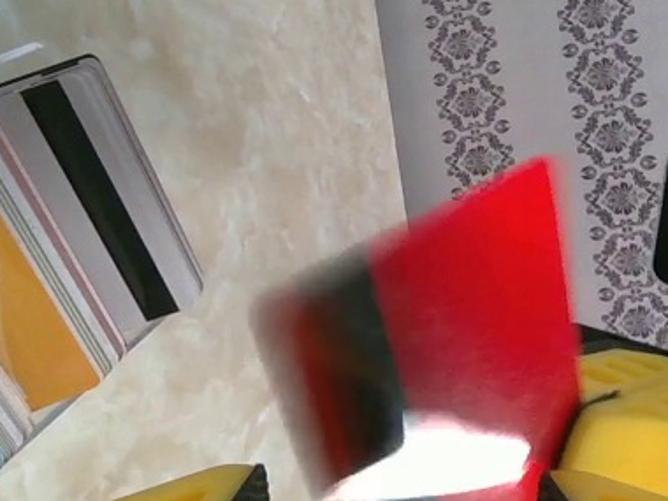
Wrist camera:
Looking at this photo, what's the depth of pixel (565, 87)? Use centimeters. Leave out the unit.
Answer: 65.3
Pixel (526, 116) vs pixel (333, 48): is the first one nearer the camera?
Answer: nope
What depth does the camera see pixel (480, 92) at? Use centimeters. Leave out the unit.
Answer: 68.9
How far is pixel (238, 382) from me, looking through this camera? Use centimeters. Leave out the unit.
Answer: 40.2
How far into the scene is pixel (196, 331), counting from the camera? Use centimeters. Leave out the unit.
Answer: 37.6
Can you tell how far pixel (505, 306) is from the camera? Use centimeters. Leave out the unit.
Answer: 9.8
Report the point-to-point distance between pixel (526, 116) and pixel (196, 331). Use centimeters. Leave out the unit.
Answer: 43.2
